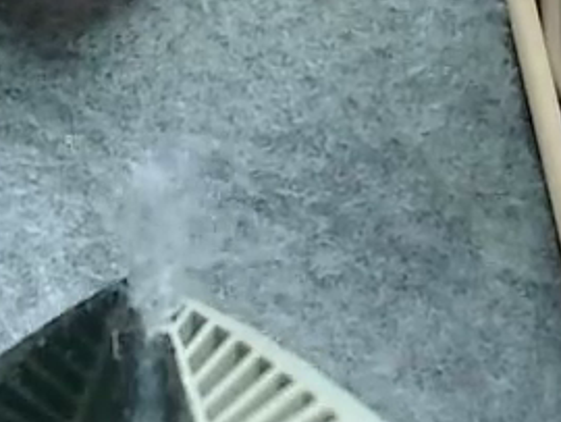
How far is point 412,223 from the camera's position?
0.187 metres

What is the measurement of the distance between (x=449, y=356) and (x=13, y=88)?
10.0 centimetres

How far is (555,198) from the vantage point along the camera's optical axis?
190mm

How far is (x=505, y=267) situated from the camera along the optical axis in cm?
18.8

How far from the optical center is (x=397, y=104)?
0.624 feet

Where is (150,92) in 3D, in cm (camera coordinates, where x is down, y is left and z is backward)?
(-2.4, 2.6, -18.5)

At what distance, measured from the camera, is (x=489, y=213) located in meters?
0.189

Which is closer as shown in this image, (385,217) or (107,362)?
(107,362)

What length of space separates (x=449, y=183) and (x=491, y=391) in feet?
0.132

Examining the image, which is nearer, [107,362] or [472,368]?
[107,362]

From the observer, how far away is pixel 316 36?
191 mm

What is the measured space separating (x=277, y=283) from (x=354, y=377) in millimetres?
23

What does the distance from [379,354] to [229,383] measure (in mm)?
73

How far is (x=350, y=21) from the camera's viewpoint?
7.55 inches

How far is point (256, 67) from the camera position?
0.618 feet

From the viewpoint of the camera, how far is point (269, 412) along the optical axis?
0.109 meters

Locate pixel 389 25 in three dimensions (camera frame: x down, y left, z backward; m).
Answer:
(-0.038, -0.022, -0.192)

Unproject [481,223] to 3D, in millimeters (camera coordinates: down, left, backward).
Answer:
(2, -39, -189)

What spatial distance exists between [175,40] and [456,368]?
0.277 feet

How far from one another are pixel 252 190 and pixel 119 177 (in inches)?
1.04
